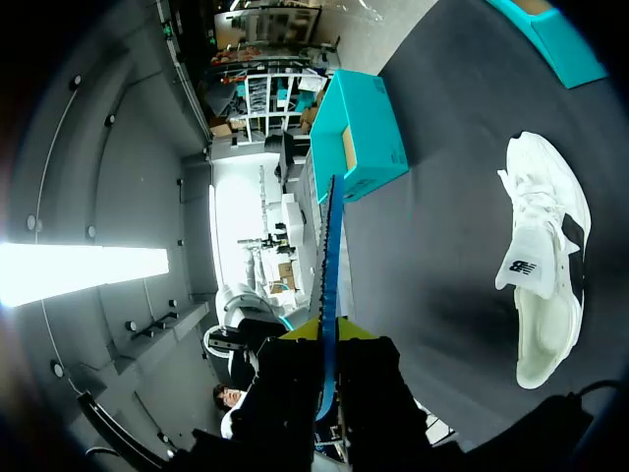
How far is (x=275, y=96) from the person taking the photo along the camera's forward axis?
10.186 ft

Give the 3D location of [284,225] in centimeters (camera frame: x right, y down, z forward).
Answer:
(-88.4, -31.7, 395.8)

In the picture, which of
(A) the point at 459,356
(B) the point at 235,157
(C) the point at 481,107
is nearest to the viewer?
(C) the point at 481,107

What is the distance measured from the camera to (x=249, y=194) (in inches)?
180.29

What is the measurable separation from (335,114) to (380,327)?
766 mm

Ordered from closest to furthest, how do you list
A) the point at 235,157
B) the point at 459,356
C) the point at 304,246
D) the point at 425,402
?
1. the point at 459,356
2. the point at 425,402
3. the point at 304,246
4. the point at 235,157

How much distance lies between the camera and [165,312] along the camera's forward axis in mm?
2811

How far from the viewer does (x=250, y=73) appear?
2171 mm

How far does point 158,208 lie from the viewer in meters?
3.034

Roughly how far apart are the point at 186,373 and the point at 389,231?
465.6 cm

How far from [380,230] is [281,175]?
4.197 metres

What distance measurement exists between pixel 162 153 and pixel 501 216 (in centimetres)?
502.2

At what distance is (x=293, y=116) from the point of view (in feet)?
12.832

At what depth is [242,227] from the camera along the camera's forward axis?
179.51 inches

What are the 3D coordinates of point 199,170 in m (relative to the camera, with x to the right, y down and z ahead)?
(-3.317, -1.808, 4.257)

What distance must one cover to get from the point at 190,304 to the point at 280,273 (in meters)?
2.414

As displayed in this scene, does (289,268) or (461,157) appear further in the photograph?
(289,268)

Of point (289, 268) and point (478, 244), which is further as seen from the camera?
point (289, 268)

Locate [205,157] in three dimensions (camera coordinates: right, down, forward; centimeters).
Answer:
(-312.9, -212.2, 422.7)

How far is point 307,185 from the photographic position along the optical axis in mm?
1619

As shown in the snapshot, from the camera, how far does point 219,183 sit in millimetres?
4456

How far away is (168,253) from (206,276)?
117.4 cm

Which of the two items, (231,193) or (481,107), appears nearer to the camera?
(481,107)
